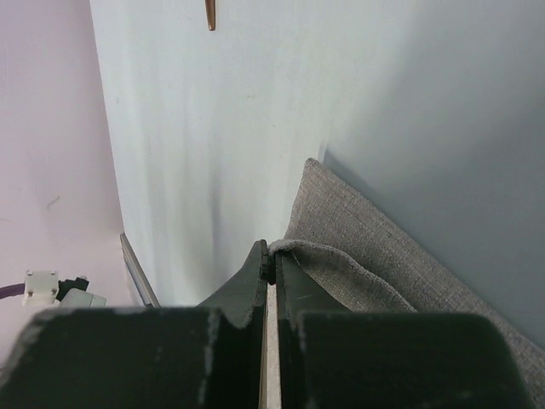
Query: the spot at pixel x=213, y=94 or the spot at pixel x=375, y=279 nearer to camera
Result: The spot at pixel x=375, y=279, I think.
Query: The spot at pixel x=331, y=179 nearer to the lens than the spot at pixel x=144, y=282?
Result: Yes
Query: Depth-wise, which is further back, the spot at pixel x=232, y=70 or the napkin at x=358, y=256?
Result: The spot at pixel x=232, y=70 is the farther one.
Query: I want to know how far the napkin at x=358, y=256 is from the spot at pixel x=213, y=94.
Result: approx 0.158 m
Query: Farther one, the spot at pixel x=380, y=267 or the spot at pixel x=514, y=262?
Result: I'd go with the spot at pixel x=380, y=267.
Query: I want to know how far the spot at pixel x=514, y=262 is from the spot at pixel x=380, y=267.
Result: Roughly 0.047 m in a straight line.
